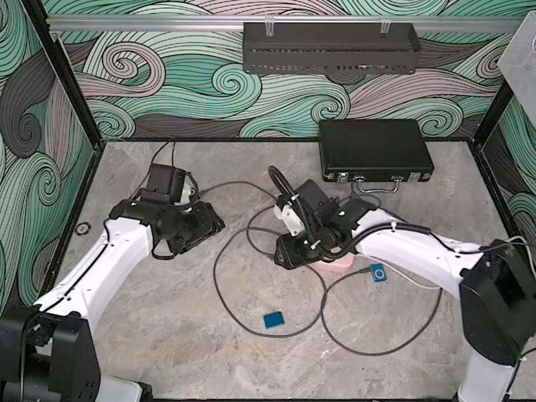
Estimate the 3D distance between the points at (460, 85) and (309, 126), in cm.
44.2
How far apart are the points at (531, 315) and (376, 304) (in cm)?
43.7
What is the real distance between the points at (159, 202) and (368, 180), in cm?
63.5
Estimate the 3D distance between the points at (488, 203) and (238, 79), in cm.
76.3
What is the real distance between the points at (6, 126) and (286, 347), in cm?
76.3
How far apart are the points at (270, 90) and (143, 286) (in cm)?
61.3
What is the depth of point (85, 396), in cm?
44.8
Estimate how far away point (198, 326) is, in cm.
87.4
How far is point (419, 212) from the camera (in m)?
1.063
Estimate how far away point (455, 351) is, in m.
0.841
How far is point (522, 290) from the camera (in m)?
0.488
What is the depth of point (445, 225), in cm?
104.3
